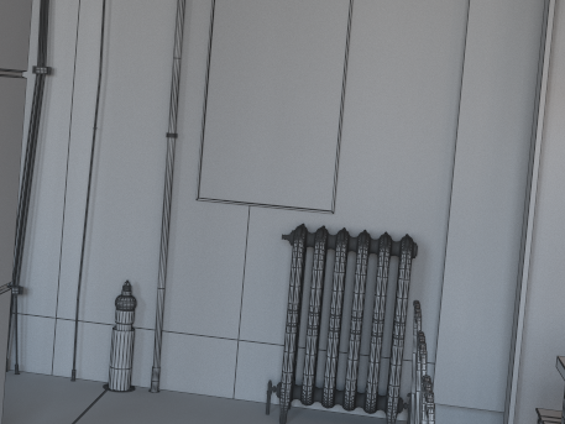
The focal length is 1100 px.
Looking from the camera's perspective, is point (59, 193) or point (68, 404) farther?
point (59, 193)

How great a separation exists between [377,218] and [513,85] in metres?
0.94

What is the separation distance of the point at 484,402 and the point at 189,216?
1.73m

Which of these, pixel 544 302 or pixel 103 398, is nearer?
pixel 544 302

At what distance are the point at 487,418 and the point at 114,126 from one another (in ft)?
7.95

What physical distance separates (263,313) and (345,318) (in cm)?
42

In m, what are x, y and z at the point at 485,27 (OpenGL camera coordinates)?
(0.97, 0.89, -5.34)

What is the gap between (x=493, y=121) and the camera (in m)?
5.38

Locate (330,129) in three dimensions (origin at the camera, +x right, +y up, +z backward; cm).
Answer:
(24, 42, -562)

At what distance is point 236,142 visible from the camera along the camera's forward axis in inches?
223

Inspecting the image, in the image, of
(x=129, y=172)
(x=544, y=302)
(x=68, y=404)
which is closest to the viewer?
(x=544, y=302)

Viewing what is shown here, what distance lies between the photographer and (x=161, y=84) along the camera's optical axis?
5.69 metres

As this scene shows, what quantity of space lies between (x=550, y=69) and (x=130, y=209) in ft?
7.38

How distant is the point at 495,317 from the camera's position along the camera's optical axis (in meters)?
5.47

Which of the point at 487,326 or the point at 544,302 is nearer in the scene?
the point at 544,302

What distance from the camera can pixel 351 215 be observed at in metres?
5.66

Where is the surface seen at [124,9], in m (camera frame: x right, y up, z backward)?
(-0.83, 1.06, -5.67)

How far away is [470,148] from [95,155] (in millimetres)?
1932

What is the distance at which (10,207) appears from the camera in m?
4.10

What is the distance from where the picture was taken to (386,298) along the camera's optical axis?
5375 mm

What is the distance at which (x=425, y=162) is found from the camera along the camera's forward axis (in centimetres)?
560

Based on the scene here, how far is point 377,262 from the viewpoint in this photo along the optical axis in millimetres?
5362

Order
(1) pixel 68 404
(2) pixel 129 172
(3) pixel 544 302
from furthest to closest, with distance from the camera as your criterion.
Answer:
1. (2) pixel 129 172
2. (1) pixel 68 404
3. (3) pixel 544 302
